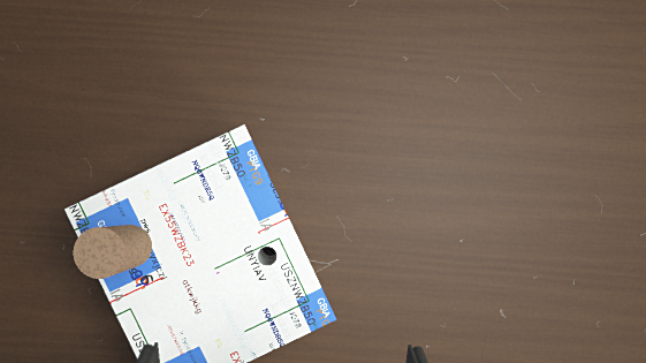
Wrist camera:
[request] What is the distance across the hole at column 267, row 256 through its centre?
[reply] 0.010 metres
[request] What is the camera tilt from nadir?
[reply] 6 deg
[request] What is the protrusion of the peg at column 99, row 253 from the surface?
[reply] 0.041 metres
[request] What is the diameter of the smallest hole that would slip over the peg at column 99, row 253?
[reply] 0.022 metres
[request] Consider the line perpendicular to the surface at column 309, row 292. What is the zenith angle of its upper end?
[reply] 0 deg
